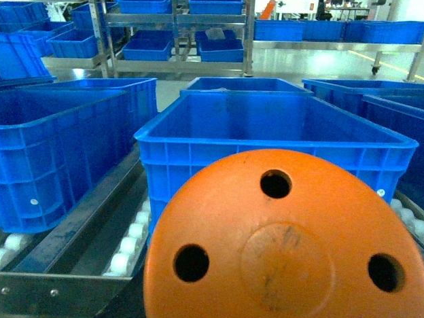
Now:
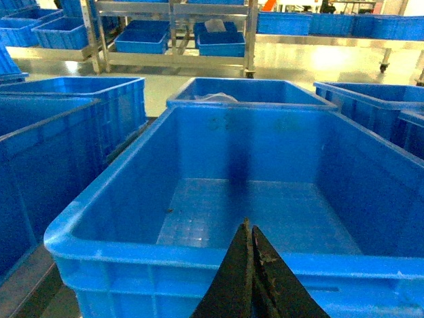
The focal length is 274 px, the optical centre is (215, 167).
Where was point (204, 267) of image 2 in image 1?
[217, 143]
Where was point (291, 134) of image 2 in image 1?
[278, 114]
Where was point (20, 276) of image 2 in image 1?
[89, 200]
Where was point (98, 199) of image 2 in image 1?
[153, 129]
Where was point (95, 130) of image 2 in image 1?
[125, 114]
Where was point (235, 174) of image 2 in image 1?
hidden
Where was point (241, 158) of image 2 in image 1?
[239, 134]
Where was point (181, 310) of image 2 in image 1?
hidden
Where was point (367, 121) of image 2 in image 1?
[340, 105]
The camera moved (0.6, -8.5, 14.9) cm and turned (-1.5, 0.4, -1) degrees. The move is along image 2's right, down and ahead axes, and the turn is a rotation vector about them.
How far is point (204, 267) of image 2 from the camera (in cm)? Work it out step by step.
Match in image 1: (217, 143)
Lens distortion: small
With the camera's turn undone = (217, 143) rotated by (1.5, -0.4, 1) degrees = (216, 136)
Disparity in y = 136 - 267 = -131 px
Pixels from centre = 136 - 167 = -31 px
Depth = (focal length · move down - pixels from centre · move ahead) / disparity = (274 · (-8.5) - (-31) · 14.9) / (-131) = (-2329 - (-461.9)) / (-131) = -1867.1 / (-131) = 14.3 cm
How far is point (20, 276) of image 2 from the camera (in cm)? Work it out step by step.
Match in image 1: (89, 200)
Lens distortion: small
With the camera's turn undone = (89, 200) rotated by (1.5, -0.4, 1) degrees = (87, 191)
Disparity in y = 191 - 276 = -85 px
Pixels from centre = 191 - 167 = 24 px
Depth = (focal length · move down - pixels from centre · move ahead) / disparity = (274 · (-8.5) - 24 · 14.9) / (-85) = (-2329 - 357.6) / (-85) = -2686.6 / (-85) = 31.6 cm
